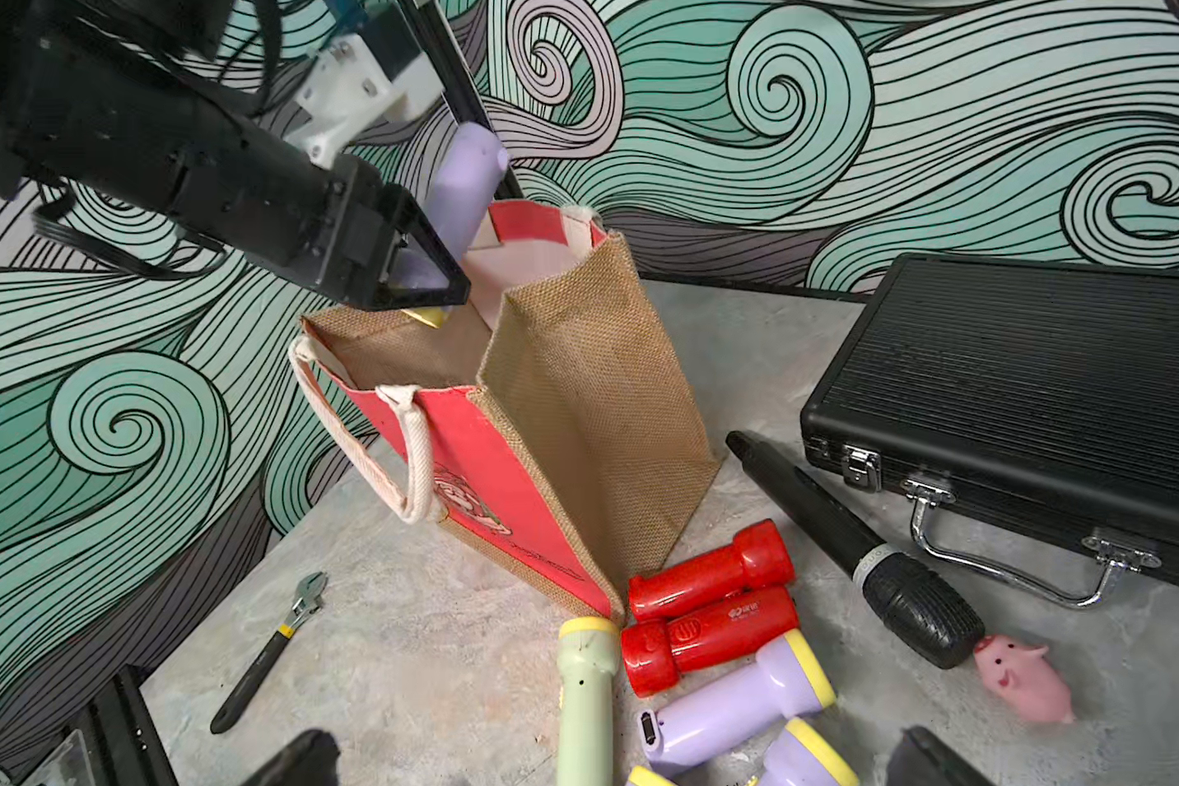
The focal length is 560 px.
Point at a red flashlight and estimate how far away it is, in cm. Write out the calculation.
Pixel: (726, 630)
Edge pixels: (625, 666), (792, 603)
Apparent size = sqrt((792 - 625)^2 + (666 - 603)^2) = 178 px
Real size: about 12.1 cm
Depth = focal length * real size / apparent size = 560 * 12.1 / 178 = 38.1 cm
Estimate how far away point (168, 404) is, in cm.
59.7
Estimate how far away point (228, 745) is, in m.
0.508
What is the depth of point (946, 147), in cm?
47.0
